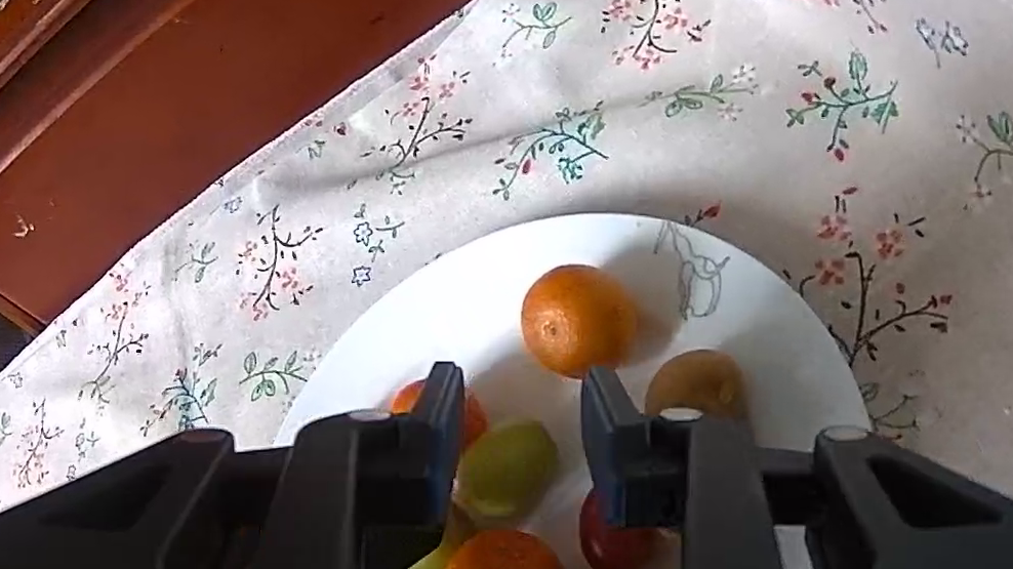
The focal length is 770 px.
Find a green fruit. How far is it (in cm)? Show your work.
Pixel: (510, 469)
Opposite edges: (476, 441), (537, 501)
Size in pixels = √((537 - 476)² + (501 - 441)²) = 86 px
Actual size ≈ 2.5 cm
Depth = focal length · actual size / size in pixels = 770 · 2.5 / 86 = 22.4 cm
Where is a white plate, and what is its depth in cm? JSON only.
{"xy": [703, 292], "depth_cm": 22.2}
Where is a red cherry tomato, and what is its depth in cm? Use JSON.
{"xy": [612, 552], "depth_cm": 18.4}
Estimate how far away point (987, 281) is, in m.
0.189
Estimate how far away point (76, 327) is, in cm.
39.6
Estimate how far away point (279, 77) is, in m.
0.362
